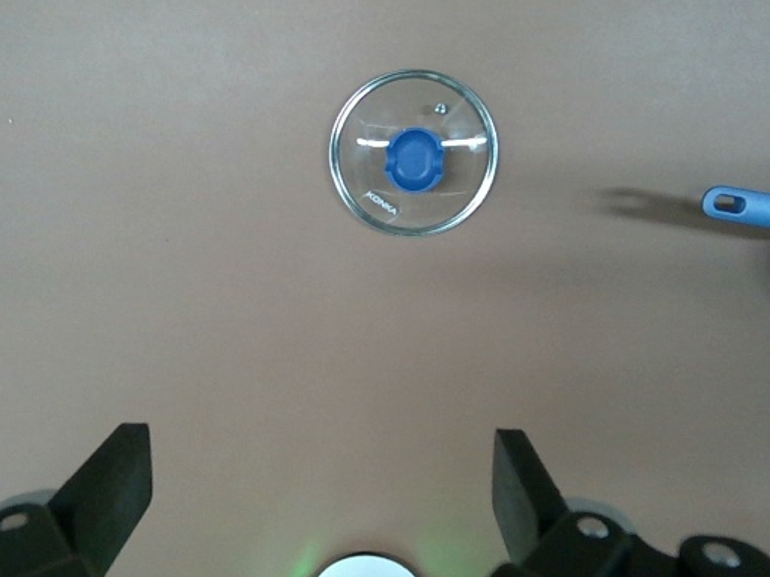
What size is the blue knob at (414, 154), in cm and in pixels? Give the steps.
Real size ≈ 5.9 cm
Endpoints: (414, 128), (414, 191)
Size in pixels = 191 − 128 = 63 px
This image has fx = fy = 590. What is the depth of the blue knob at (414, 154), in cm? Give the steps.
Distance = focal length × real size ÷ size in pixels = 590 × 5.9 ÷ 63 = 55.3 cm
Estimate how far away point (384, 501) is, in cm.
70.2
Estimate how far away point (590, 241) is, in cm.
62.0
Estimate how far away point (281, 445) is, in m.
0.689
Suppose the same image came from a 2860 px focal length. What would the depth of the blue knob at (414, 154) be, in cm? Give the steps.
Distance = focal length × real size ÷ size in pixels = 2860 × 5.9 ÷ 63 = 267.8 cm
